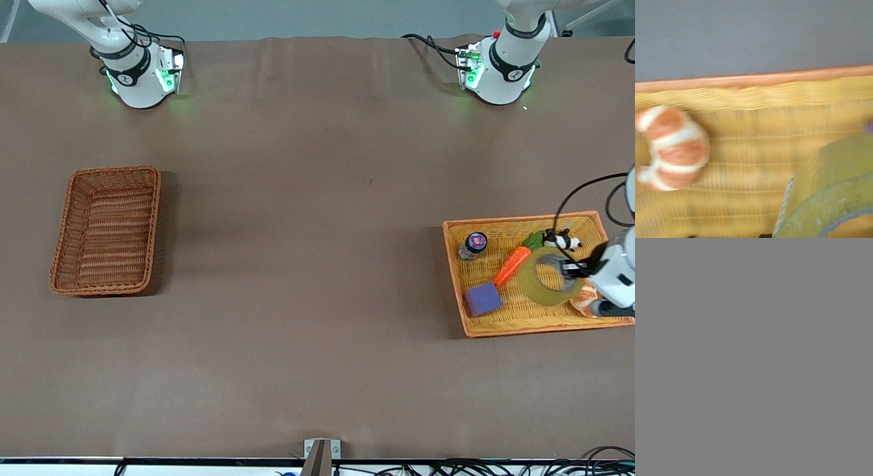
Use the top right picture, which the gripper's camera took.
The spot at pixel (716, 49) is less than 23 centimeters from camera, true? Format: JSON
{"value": false}
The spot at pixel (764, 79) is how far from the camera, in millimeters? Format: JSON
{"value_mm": 299}
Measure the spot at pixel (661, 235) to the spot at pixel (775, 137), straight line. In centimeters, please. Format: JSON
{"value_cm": 20}
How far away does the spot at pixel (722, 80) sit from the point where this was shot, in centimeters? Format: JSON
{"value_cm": 31}
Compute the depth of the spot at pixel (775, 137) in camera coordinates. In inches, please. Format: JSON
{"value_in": 14}
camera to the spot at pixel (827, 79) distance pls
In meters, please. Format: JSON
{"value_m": 0.29}
